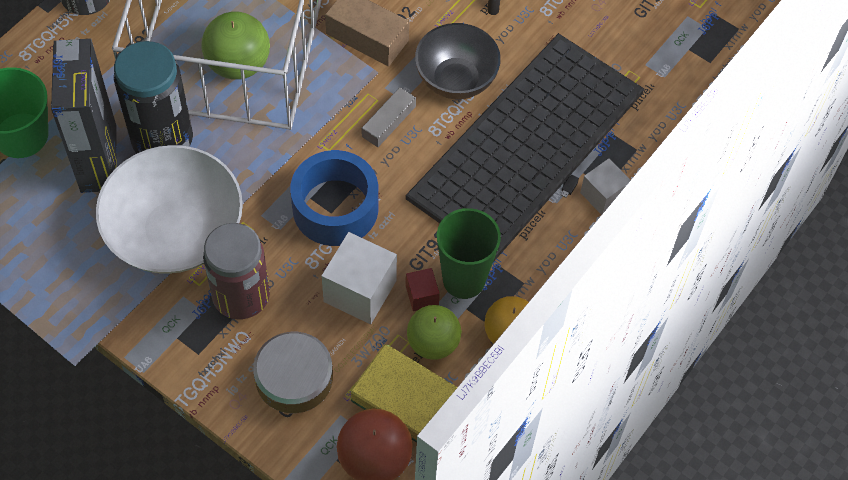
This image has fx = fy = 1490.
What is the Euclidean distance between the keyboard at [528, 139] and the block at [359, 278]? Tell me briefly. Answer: I'd say 1 foot.
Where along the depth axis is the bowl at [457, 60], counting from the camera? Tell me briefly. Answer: 6 feet from the camera.
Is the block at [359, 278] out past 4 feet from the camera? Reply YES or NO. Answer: YES
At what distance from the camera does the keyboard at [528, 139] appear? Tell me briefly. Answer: Around 6 feet.
